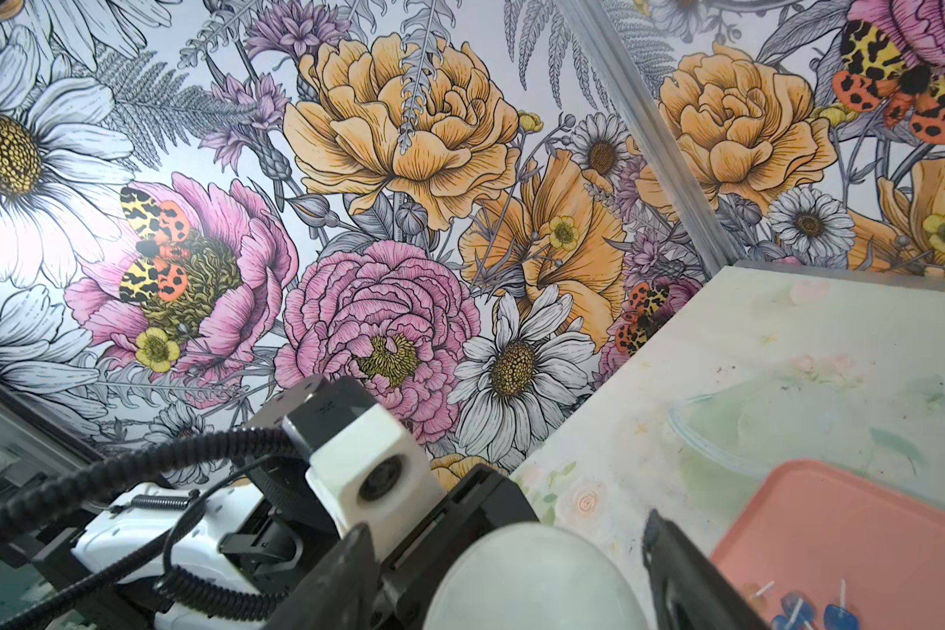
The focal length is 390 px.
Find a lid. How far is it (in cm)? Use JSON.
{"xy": [532, 584], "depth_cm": 9.6}
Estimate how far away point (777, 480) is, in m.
0.41
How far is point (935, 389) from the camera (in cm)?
38.5
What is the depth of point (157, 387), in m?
0.60
